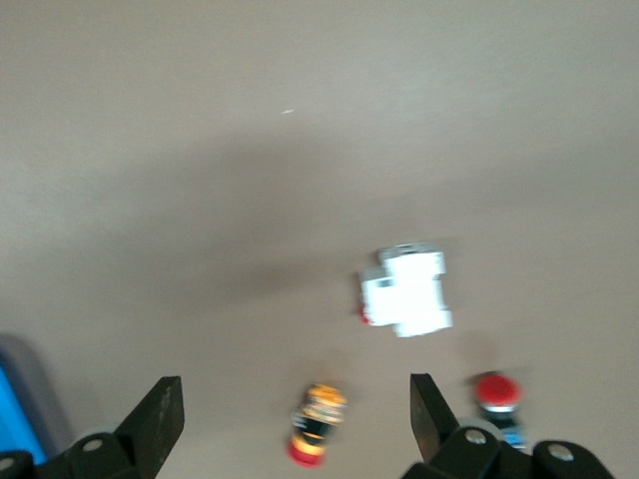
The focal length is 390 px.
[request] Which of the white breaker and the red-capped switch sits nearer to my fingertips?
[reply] The white breaker.
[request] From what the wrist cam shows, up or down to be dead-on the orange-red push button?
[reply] Down.
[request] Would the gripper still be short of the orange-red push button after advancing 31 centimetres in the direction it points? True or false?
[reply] False.
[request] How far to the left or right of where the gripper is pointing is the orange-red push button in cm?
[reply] Right 0.6 centimetres.
